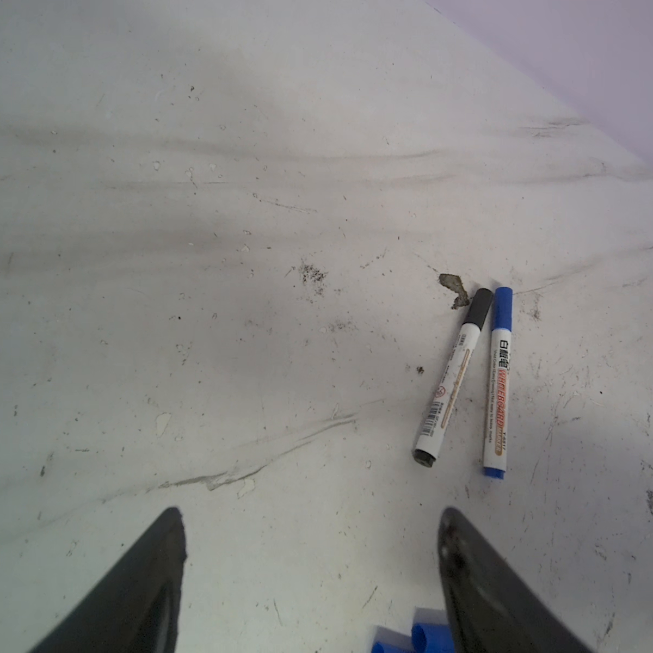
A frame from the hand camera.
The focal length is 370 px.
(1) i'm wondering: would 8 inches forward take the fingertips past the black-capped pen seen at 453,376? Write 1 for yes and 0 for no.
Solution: 1
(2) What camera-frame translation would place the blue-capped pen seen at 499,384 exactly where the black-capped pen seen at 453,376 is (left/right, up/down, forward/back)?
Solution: Left by 1.6 inches; up by 0.3 inches; back by 0.6 inches
